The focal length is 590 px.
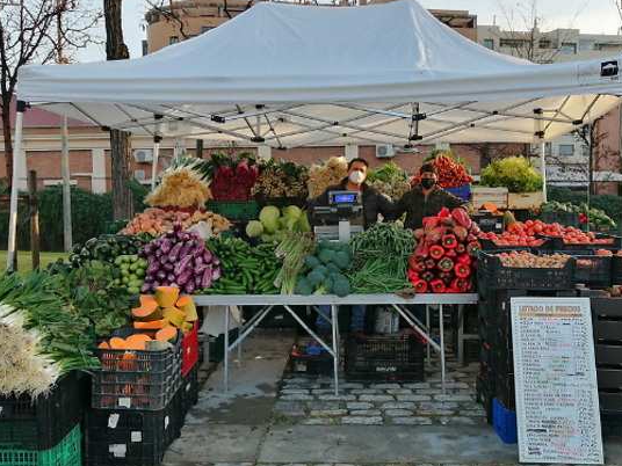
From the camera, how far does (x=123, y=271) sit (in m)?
5.78

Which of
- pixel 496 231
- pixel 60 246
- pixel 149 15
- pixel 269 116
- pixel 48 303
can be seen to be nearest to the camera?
pixel 48 303

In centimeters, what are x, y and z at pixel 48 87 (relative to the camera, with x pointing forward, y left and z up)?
(569, 251, 139)

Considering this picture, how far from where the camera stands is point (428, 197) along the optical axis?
24.0ft

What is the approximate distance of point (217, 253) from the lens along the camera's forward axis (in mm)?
6056

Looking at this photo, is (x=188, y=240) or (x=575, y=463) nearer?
(x=575, y=463)

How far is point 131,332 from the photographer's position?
5010mm

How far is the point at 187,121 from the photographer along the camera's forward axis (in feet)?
25.8

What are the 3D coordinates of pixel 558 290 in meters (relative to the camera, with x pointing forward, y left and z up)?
(4.68, -1.97, -0.46)

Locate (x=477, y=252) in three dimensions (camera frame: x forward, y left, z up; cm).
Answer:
(553, -156, -18)

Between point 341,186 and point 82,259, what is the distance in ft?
9.81

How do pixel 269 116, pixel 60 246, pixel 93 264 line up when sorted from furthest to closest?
pixel 60 246
pixel 269 116
pixel 93 264

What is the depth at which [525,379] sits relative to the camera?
442cm

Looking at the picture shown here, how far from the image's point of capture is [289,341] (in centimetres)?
812

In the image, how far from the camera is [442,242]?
5705mm

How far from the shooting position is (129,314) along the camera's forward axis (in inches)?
209

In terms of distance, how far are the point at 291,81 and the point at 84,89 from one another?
1.98 metres

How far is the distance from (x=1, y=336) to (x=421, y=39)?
16.7 feet

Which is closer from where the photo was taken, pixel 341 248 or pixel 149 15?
pixel 341 248

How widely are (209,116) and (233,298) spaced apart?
226 centimetres

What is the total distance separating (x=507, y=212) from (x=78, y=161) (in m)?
27.2

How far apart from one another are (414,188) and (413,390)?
2.67m
